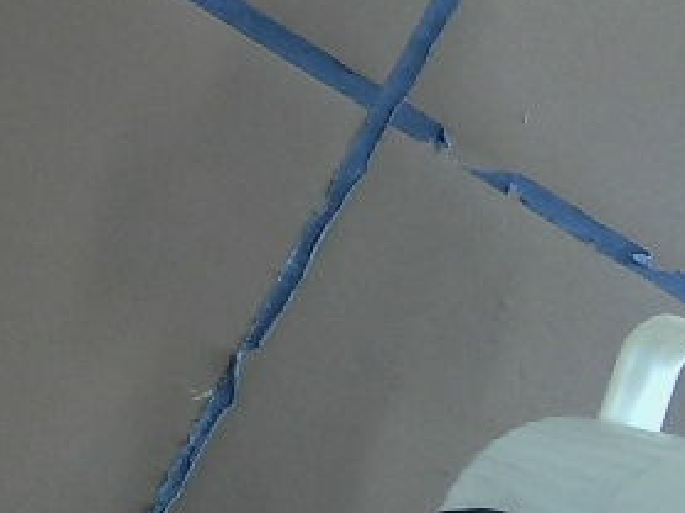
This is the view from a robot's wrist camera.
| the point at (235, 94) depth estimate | 411 millimeters. |
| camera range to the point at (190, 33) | 404 millimeters. |
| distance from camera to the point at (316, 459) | 432 millimeters. |
